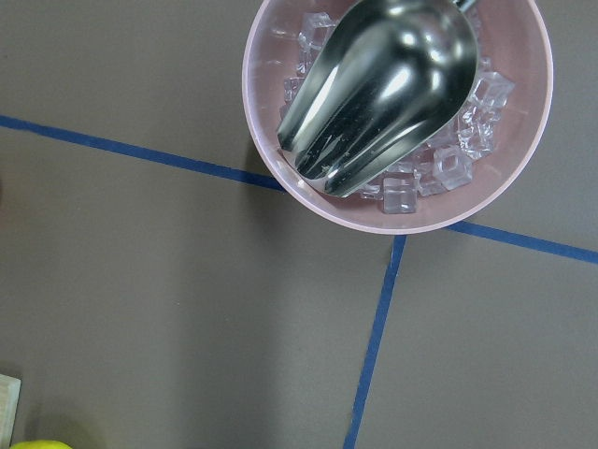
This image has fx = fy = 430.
I want to know how far the surface at x=225, y=253 is from the surface at x=489, y=42.
[1] 384mm
[2] 271mm
[3] 191mm
[2]
How far apart, point to point, are the surface at x=504, y=58 and the surface at x=566, y=339?
[1] 245mm
[2] 167mm
[1]
If you measured from the camera, would the surface at x=566, y=339 or the surface at x=489, y=42 be closer?
[1] the surface at x=489, y=42
[2] the surface at x=566, y=339
[1]
Measure the straight-line distance from the surface at x=197, y=20 to the surface at x=365, y=201.
[1] 106mm
[2] 219mm
[3] 152mm
[2]
Find the distance between the surface at x=365, y=201 and the camera.
[1] 157mm
[2] 337mm
[3] 73mm
[2]
